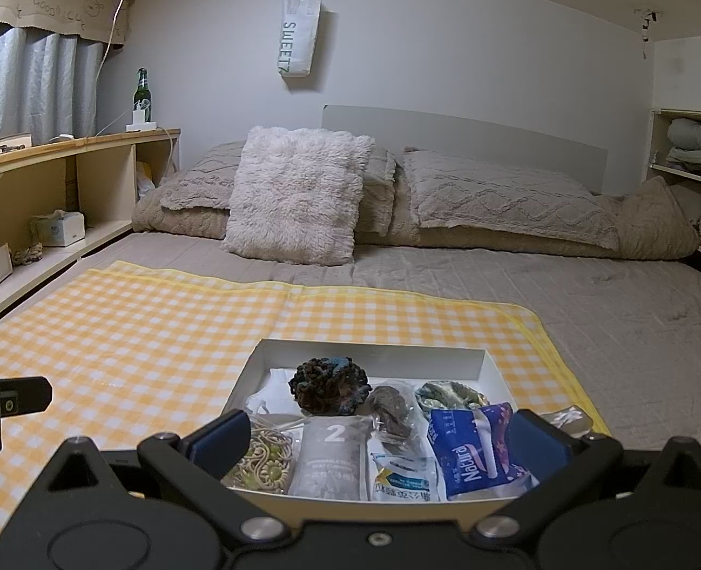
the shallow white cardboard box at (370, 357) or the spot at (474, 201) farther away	spot at (474, 201)
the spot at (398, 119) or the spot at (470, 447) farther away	spot at (398, 119)
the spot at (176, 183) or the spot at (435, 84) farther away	spot at (435, 84)
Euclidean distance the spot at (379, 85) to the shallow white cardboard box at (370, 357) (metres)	1.2
